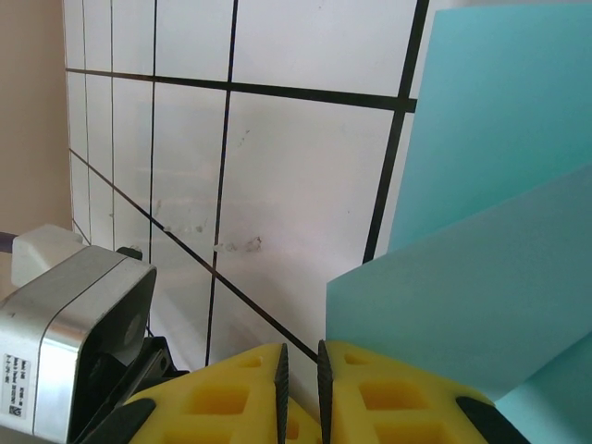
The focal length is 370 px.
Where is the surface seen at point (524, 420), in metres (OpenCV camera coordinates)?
(0.057, 0.049, 0.091)

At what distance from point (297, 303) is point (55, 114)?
0.517 meters

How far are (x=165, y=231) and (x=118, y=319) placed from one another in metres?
0.152

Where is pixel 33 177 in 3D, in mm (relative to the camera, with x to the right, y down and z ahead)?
(-371, -69, 512)

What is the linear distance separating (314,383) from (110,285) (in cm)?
8.9

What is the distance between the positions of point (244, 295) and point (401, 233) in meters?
0.100

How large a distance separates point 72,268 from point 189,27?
156 mm

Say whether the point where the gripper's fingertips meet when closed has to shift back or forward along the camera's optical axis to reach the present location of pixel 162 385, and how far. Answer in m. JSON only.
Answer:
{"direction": "back", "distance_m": 0.024}

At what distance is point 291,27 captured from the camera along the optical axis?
0.140 metres

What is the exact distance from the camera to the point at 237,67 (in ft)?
0.560

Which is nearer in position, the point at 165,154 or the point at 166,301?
the point at 165,154

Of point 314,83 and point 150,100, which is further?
point 150,100

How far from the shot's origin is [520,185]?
0.283 ft

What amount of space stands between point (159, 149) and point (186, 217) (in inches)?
2.31

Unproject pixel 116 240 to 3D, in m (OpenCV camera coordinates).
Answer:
(-0.179, 0.014, 0.362)

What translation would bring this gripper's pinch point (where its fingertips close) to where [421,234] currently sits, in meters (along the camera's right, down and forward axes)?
(0.034, -0.032, 0.013)

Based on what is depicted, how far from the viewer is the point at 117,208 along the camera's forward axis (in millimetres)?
345

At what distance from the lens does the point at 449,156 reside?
0.323ft

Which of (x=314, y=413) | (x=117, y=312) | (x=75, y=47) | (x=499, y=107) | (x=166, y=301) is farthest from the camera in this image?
(x=75, y=47)

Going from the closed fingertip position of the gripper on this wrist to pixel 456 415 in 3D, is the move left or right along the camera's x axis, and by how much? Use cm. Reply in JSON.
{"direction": "right", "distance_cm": 2.4}

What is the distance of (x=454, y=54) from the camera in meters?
0.095

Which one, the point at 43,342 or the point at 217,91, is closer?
the point at 43,342

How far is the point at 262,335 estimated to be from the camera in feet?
0.581

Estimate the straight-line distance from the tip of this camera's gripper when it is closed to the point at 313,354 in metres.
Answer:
0.060

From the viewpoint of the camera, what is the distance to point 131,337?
134 mm

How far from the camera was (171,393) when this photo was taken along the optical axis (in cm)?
6.6

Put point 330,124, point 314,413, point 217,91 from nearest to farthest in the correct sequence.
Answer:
point 330,124, point 314,413, point 217,91
